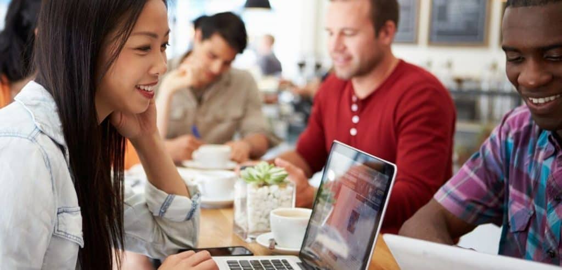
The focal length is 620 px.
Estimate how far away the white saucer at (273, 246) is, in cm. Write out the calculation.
Edge pixels: (259, 235), (297, 254)
Actual size: about 9.2 cm
Apparent size = sqrt((297 - 259)^2 + (254 - 235)^2) = 42 px
Depth = focal length * actual size / apparent size = 620 * 9.2 / 42 = 135.8 cm
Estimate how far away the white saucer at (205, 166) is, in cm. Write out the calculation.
Edge pixels: (182, 164), (237, 165)
Actual size: about 19.9 cm
Apparent size = sqrt((237 - 182)^2 + (165 - 164)^2) = 55 px
Depth = focal length * actual size / apparent size = 620 * 19.9 / 55 = 224.3 cm
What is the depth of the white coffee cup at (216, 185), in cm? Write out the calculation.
Edge pixels: (195, 178), (237, 178)
Actual size: about 11.7 cm
Apparent size = 237 - 195 = 42 px
Depth = focal length * actual size / apparent size = 620 * 11.7 / 42 = 172.7 cm
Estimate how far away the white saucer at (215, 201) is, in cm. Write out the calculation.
Edge pixels: (200, 202), (233, 202)
Actual size: about 9.3 cm
Apparent size = 233 - 200 = 33 px
Depth = focal length * actual size / apparent size = 620 * 9.3 / 33 = 174.7 cm
